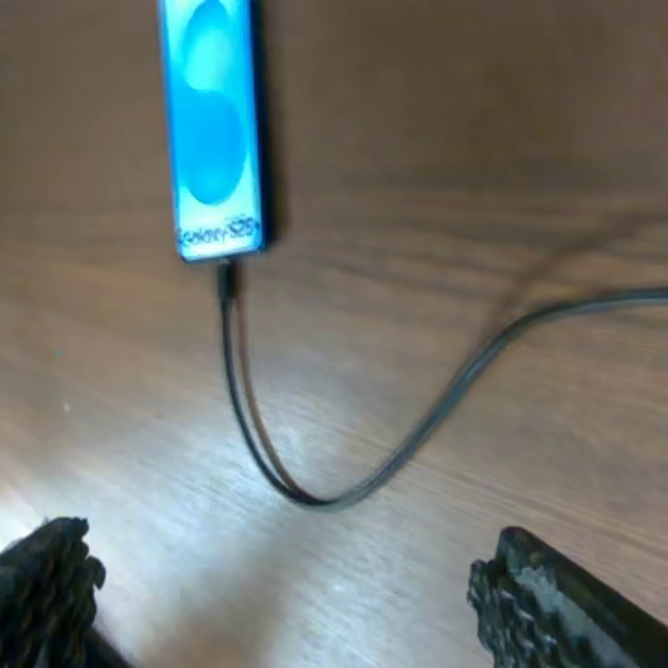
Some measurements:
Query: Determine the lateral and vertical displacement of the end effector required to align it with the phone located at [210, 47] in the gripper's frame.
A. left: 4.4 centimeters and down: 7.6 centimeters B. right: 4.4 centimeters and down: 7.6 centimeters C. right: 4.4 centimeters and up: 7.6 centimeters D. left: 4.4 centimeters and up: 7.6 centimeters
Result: D. left: 4.4 centimeters and up: 7.6 centimeters
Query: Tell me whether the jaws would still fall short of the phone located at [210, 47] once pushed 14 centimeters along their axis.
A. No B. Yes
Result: B. Yes
